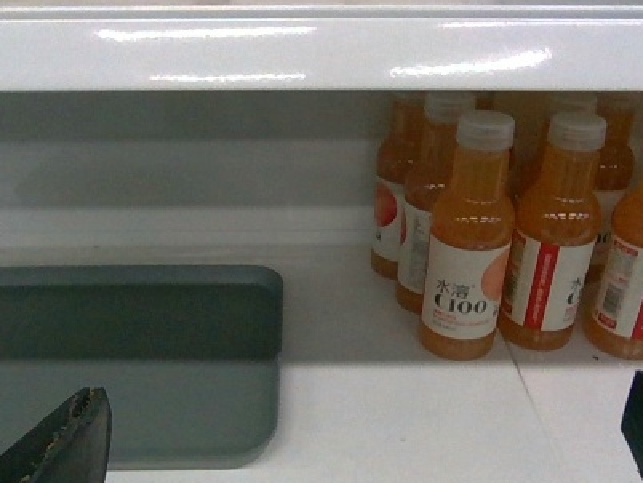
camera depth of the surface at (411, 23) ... 26 centimeters
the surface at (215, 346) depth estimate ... 53 centimeters
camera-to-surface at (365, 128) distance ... 63 centimeters
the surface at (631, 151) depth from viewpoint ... 53 centimeters
